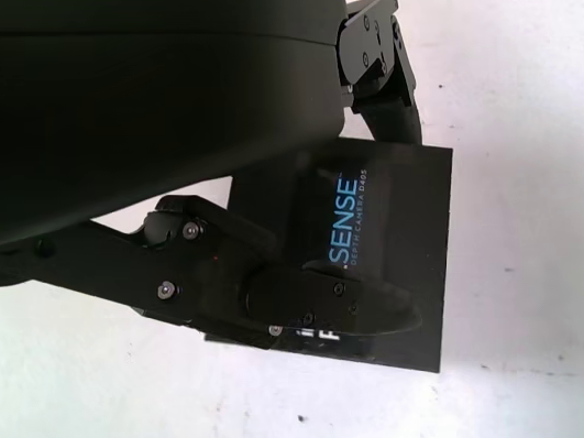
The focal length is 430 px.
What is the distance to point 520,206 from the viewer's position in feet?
0.76

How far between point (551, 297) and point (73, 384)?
259 mm

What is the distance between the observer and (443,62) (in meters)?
0.25

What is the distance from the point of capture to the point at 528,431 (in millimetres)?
203

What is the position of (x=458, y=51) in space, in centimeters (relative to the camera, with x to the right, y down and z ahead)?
(9.9, -10.0, 25.3)

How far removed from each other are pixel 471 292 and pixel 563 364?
56mm

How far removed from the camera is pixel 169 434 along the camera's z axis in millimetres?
225

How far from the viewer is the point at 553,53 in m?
0.25

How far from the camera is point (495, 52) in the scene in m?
0.25

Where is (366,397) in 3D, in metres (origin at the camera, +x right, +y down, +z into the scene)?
(0.038, 0.092, 0.218)

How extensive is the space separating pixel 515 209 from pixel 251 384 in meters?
0.17

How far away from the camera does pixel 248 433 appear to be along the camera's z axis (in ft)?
0.73

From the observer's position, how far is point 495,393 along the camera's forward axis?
0.21 meters

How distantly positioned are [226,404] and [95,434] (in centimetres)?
7.1

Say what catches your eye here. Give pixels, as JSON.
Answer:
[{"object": "printed lid", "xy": [399, 241]}]
